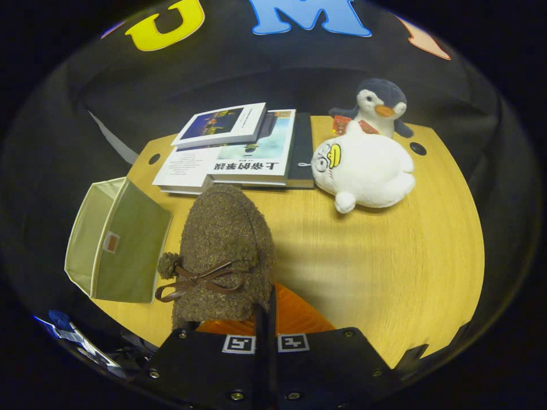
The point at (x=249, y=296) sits 9.7 cm from the camera.
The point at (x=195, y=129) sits 42.0 cm from the camera.
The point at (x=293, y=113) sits 41.3 cm from the camera.
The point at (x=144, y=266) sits 30.6 cm from the camera.
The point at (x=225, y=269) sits 10.1 cm from the camera.
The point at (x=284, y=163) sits 33.0 cm from the camera.
